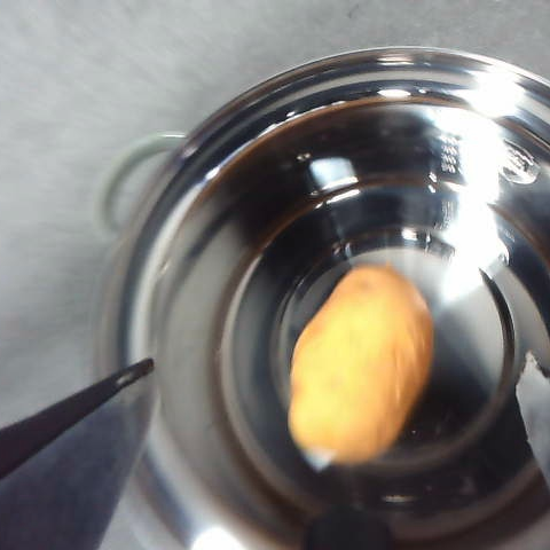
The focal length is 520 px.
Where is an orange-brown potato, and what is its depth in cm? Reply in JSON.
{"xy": [360, 361], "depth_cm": 22.5}
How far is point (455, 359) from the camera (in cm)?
28.5
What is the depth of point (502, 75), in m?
0.212
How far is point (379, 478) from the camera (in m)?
0.274
